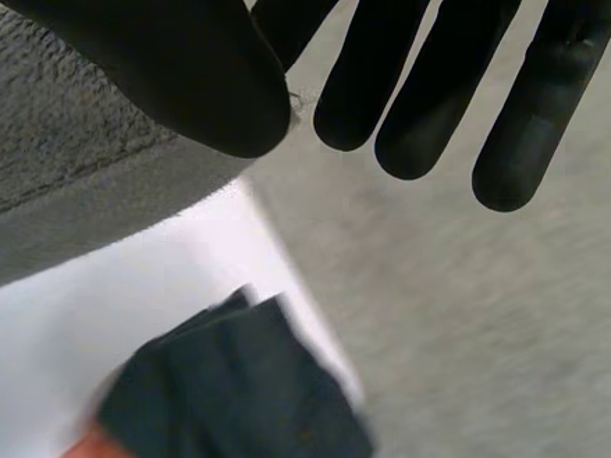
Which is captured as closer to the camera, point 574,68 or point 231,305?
point 574,68

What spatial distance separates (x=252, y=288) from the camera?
68.5cm

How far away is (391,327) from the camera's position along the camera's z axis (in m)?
0.767

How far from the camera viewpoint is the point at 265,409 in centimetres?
40.9

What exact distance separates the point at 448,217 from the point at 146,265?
37.3 cm

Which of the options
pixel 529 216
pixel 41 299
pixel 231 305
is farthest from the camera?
pixel 529 216

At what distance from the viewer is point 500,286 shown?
0.696 meters

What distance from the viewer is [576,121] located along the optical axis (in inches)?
24.12

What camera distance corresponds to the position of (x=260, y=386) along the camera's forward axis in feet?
1.356

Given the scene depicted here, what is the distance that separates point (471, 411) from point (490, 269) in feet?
0.684

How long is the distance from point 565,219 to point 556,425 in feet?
0.918

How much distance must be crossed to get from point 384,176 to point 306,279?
0.192m

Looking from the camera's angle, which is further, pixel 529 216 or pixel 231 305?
pixel 529 216

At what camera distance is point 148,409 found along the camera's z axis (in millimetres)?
386

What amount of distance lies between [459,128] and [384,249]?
0.190 meters

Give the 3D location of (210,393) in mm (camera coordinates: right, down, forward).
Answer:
(-63, 111, 383)

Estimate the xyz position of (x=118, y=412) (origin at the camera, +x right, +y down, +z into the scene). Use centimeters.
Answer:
(-12.5, 12.3, 38.3)

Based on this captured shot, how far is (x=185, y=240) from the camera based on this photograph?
61.8cm

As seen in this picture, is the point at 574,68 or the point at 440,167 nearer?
the point at 574,68

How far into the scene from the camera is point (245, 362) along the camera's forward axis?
0.407m

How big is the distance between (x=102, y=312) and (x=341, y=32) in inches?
17.21

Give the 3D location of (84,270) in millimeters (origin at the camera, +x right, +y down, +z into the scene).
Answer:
(-189, 35, 484)

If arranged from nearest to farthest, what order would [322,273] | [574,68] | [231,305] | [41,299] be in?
[574,68] → [41,299] → [231,305] → [322,273]
